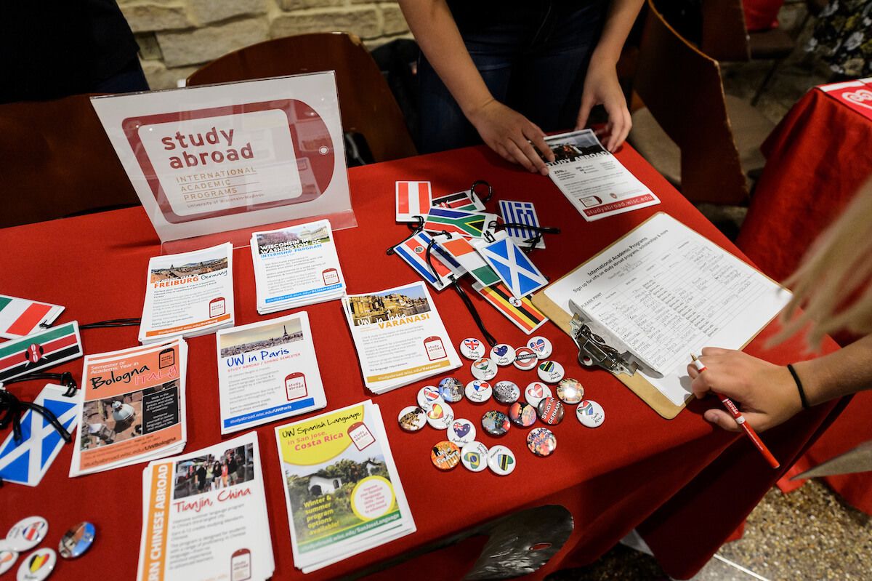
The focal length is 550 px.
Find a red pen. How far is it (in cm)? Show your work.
Position in the image: (740, 419)
Endpoints: (690, 353), (777, 467)
Size in the image = √((777 - 690)² + (467 - 353)²) = 143 px
Physical size ≈ 15.6 cm
Depth = focal length × physical size / size in the image = 550 × 15.6 / 143 = 60.0 cm
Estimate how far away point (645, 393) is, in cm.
63.6
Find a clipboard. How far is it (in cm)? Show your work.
Position in the image: (623, 378)
Endpoints: (556, 280), (685, 401)
Size in the image = √((685 - 556)² + (401 - 280)²) = 177 px
Physical size ≈ 20.8 cm
Depth = focal length × physical size / size in the image = 550 × 20.8 / 177 = 64.6 cm
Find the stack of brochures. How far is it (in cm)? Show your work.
Position in the image: (340, 486)
Endpoints: (336, 411), (344, 558)
Size in the image = √((344 - 336)² + (558 - 411)²) = 147 px
Physical size ≈ 14.8 cm
Depth = focal length × physical size / size in the image = 550 × 14.8 / 147 = 55.4 cm
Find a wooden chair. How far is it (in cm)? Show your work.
Position in the image: (349, 78)
Endpoints: (224, 55), (407, 128)
Size in the image = √((407 - 224)² + (128 - 55)²) = 197 px
Physical size ≈ 41.3 cm
Depth = focal length × physical size / size in the image = 550 × 41.3 / 197 = 115.3 cm
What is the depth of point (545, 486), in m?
0.563
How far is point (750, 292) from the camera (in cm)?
73.7
